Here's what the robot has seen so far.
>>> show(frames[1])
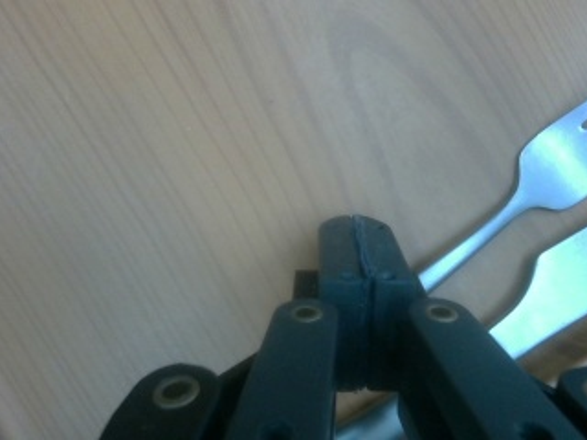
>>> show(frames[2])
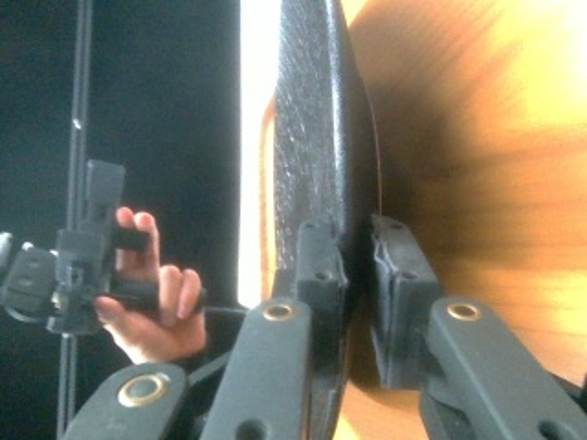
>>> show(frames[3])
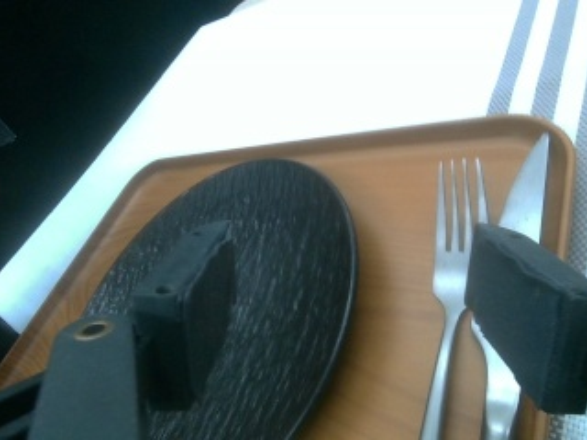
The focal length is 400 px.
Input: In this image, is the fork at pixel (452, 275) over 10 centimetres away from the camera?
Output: Yes.
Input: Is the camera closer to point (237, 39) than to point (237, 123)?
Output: No.
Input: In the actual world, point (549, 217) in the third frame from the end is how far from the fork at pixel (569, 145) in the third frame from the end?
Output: 2.3 centimetres.
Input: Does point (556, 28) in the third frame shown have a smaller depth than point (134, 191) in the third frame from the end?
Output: No.
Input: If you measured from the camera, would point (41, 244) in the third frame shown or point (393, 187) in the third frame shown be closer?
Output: Point (393, 187) in the third frame shown.
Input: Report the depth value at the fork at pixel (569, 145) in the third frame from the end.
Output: 11.5 centimetres.
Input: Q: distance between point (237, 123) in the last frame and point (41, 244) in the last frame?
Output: 27.9 centimetres.
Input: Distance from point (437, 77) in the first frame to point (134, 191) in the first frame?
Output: 9.4 centimetres.
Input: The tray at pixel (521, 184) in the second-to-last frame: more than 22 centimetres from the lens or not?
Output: No.
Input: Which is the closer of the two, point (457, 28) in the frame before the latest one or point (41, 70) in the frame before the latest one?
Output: Point (457, 28) in the frame before the latest one.
